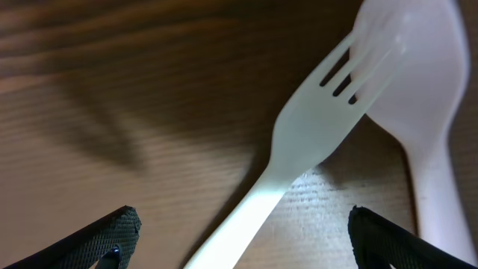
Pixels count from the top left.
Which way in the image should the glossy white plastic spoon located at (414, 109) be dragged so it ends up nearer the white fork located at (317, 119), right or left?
Left.

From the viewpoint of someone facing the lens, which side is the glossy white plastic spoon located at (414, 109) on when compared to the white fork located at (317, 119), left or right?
Left.

